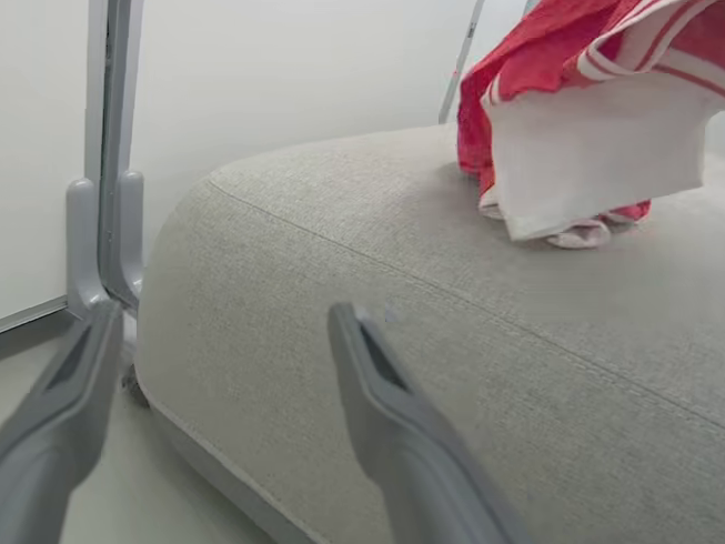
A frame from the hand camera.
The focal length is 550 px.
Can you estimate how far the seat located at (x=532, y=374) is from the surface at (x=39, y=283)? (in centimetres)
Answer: 56.8 cm.
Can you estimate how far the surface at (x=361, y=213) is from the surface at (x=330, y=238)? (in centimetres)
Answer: 3.1 cm.
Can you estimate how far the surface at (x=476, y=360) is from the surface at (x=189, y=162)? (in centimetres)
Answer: 57.7 cm.
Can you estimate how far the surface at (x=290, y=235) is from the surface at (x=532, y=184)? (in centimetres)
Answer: 15.9 cm.
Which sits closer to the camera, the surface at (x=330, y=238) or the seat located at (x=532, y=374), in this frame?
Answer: The seat located at (x=532, y=374).
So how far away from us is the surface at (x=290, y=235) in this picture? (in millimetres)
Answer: 386 mm.
